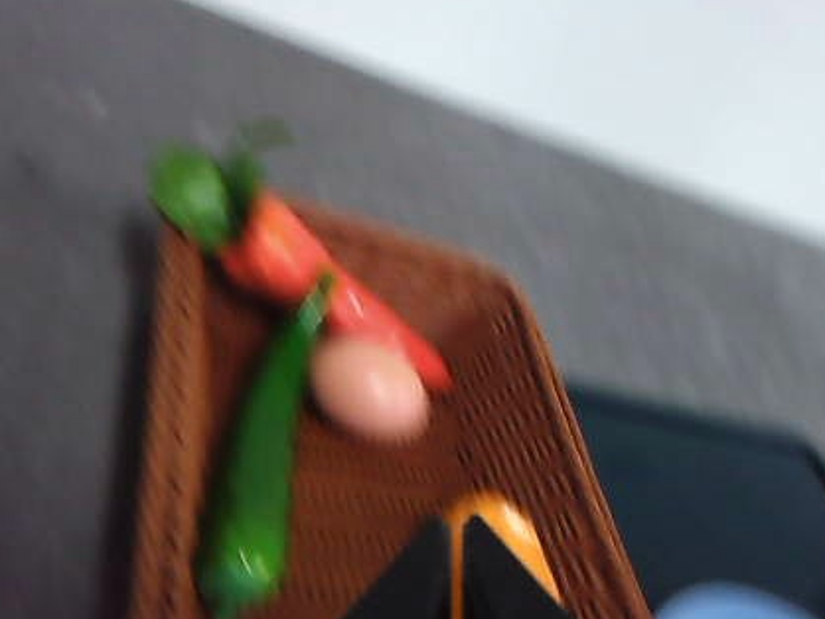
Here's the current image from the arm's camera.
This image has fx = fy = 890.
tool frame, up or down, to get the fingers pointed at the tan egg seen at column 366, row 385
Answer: down
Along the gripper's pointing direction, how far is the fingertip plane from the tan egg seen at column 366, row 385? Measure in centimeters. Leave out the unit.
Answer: 25.9
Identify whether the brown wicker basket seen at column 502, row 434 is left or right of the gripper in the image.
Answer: right
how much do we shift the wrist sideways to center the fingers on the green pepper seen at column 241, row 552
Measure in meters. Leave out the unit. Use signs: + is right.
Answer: -0.075
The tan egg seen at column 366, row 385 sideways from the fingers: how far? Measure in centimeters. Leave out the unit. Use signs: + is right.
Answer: -4.2
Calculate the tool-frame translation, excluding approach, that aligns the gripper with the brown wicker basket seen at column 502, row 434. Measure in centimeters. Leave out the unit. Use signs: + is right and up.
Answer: (2.1, -13.2)
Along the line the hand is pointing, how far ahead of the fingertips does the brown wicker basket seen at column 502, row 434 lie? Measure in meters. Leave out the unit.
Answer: 0.287
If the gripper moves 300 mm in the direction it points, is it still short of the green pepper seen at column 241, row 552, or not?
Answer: Nope
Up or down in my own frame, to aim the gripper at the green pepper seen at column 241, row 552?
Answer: down
